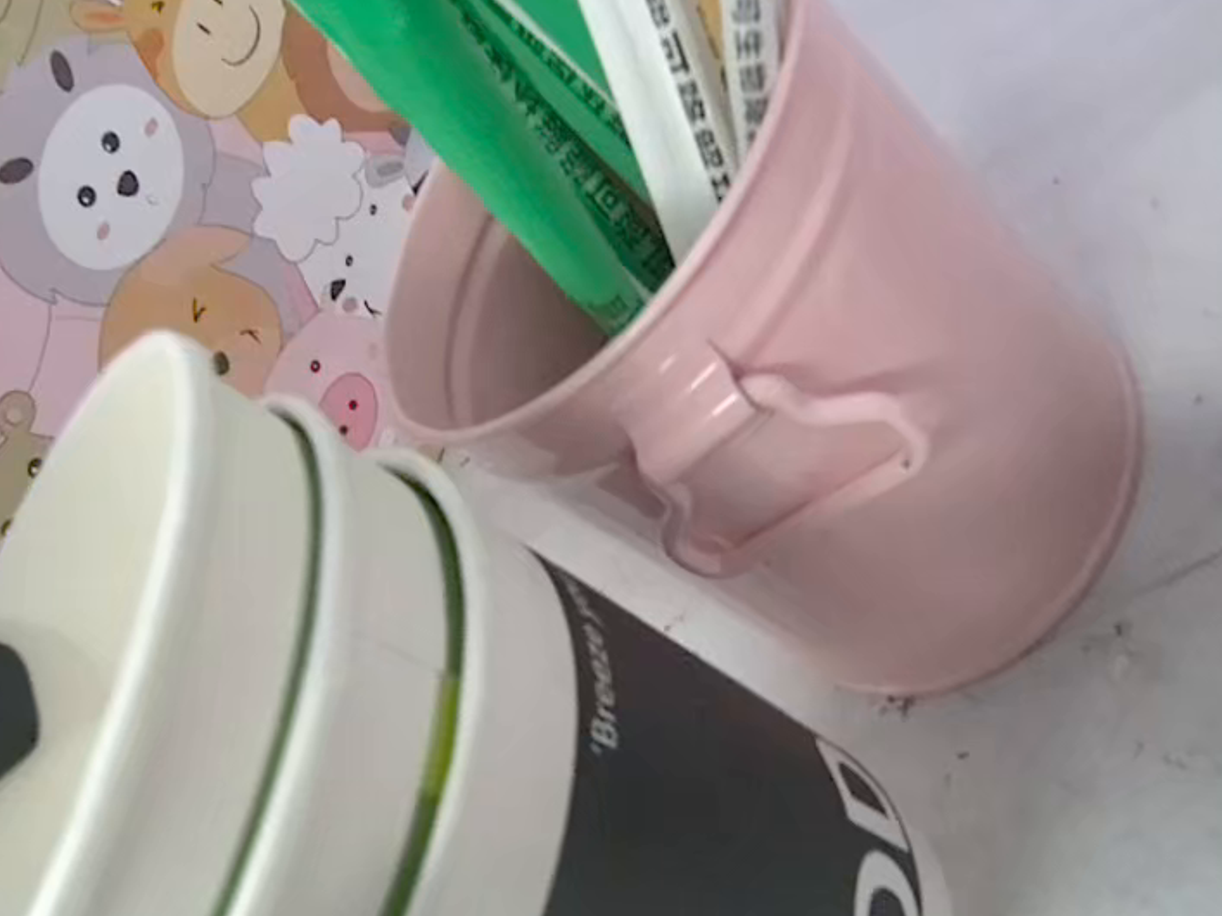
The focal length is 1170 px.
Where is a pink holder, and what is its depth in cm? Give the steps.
Location: (856, 424)
Opposite edges: (607, 516), (983, 201)
Size in pixels = √((983 - 607)² + (516 - 201)²) = 491 px
Physical size ≈ 7.9 cm
Distance from the camera = focal length · physical size / size in pixels = 1170 · 7.9 / 491 = 18.8 cm
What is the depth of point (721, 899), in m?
0.153
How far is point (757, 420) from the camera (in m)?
0.170
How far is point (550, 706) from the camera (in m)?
0.139
